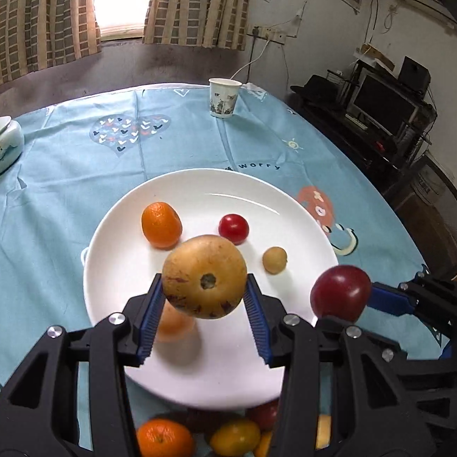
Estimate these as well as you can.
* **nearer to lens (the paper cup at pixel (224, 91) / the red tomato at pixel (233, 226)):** the red tomato
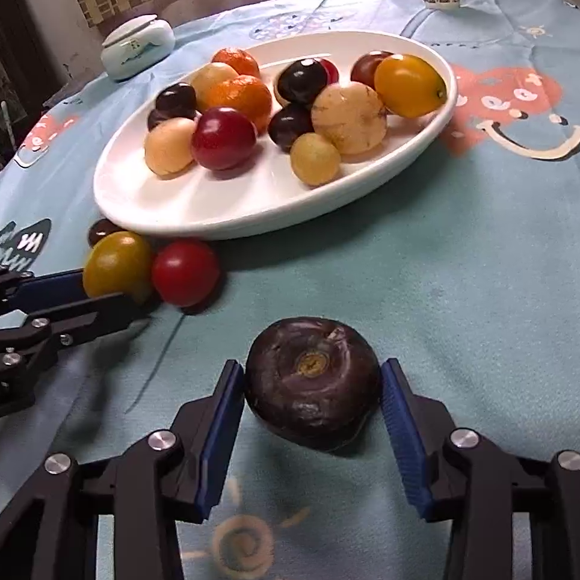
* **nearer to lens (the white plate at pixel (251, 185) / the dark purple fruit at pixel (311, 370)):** the dark purple fruit
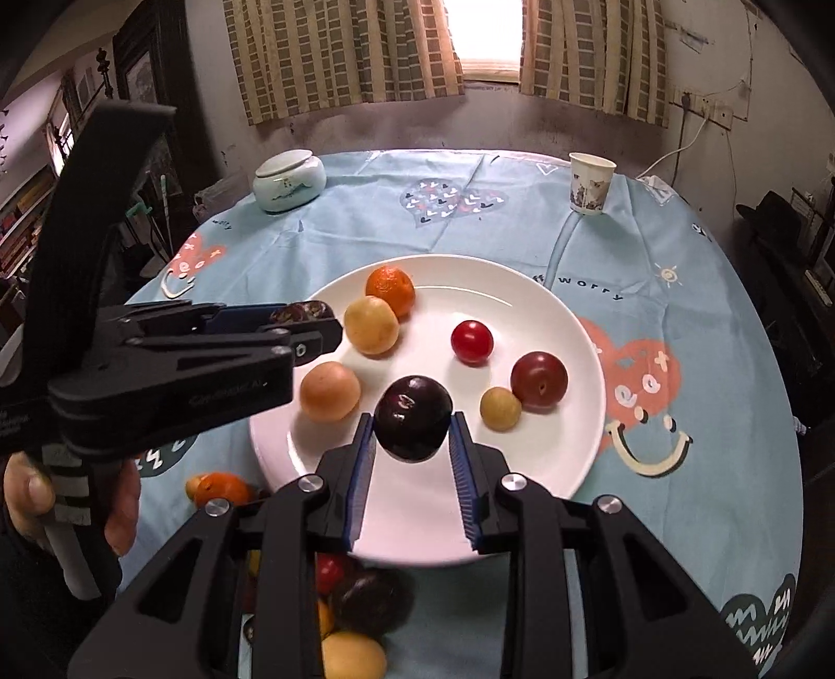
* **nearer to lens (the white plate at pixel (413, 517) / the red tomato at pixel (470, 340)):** the white plate
